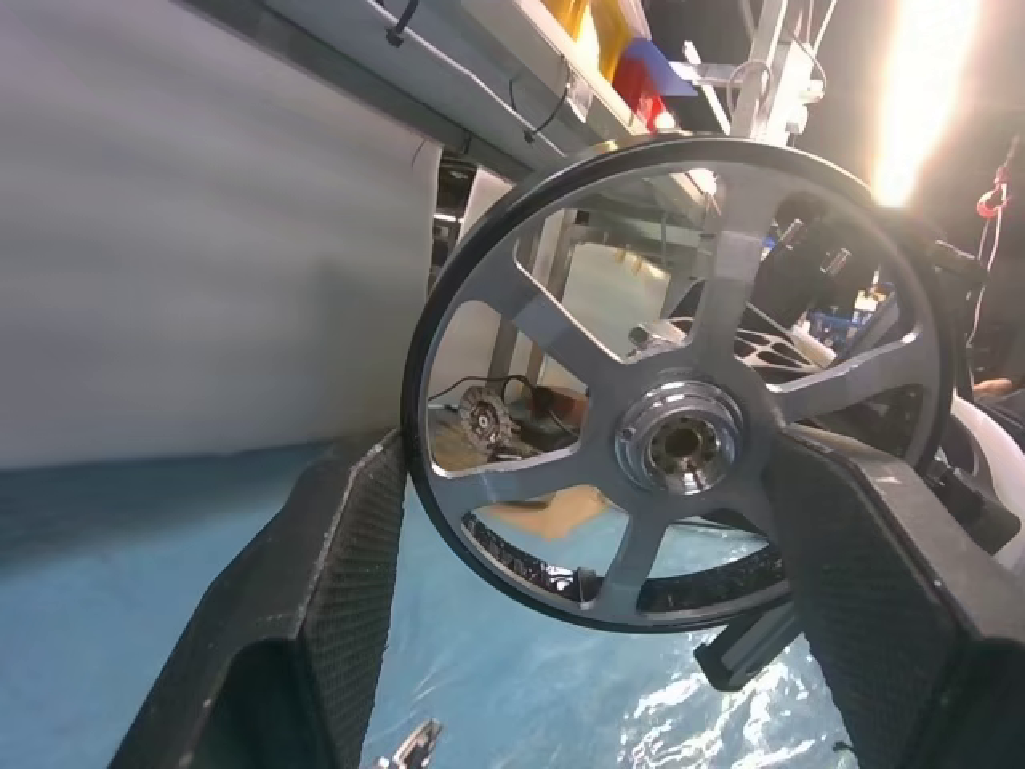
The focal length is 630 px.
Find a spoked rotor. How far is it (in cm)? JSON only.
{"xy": [681, 423], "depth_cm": 9.9}
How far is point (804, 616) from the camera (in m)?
0.086
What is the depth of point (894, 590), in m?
0.065
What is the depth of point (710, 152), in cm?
8.6
